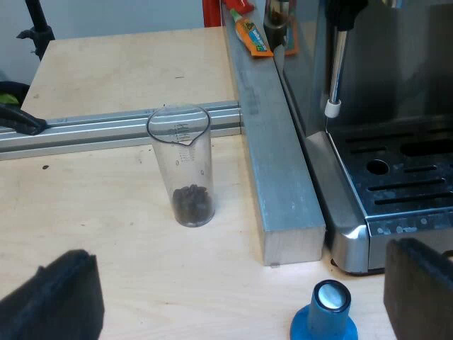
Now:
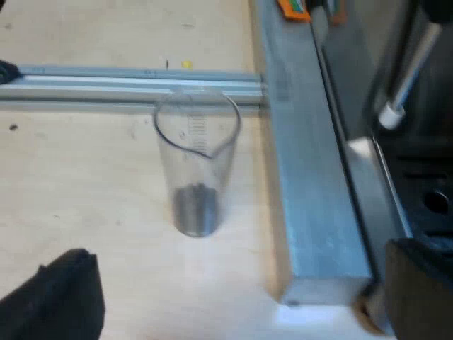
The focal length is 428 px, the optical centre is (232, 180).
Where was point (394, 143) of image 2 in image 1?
[342, 131]
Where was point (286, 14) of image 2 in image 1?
[252, 54]
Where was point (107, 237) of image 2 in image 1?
[123, 235]
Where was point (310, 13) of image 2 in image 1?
[273, 51]
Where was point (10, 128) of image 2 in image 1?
[43, 168]
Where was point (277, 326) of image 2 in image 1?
[264, 283]
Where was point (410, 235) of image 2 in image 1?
[356, 192]
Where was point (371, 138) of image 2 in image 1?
[324, 130]
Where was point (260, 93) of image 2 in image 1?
[238, 114]
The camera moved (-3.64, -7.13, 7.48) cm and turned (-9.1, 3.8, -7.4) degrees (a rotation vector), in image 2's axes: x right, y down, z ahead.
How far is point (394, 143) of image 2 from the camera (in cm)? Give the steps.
Same point in image 1: (342, 131)
Lens distortion: small
Corrected for the turn = (342, 131) rotated by (9.1, -3.8, 7.4) degrees = (325, 75)
Shift in x = 325 - 394 = -69 px
Pixels from centre = 325 - 232 = 93 px
Depth = (focal length * move right - pixels from centre * move ahead) / shift = (428 * (-3.64) - 93 * 7.48) / (-69) = (-1557.92 - 695.64) / (-69) = -2253.56 / (-69) = 32.7 cm
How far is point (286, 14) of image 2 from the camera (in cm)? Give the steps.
Same point in image 1: (252, 54)
Lens distortion: small
Corrected for the turn = (252, 54) rotated by (9.1, -3.8, 7.4) degrees = (246, -22)
Shift in x = 246 - 286 = -40 px
Pixels from centre = 246 - 232 = 14 px
Depth = (focal length * move right - pixels from centre * move ahead) / shift = (428 * (-3.64) - 14 * 7.48) / (-40) = (-1557.92 - 104.72) / (-40) = -1662.64 / (-40) = 41.6 cm
